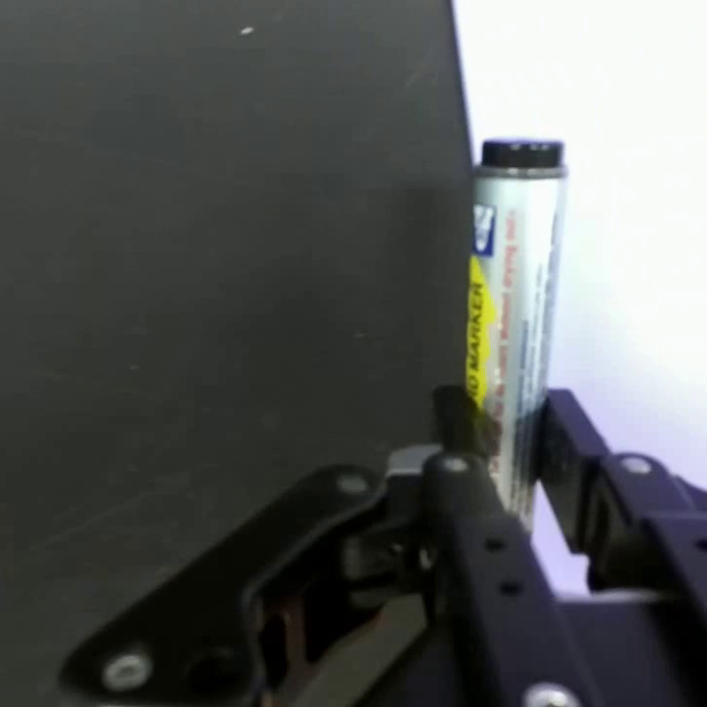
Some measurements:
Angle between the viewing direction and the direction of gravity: 23°
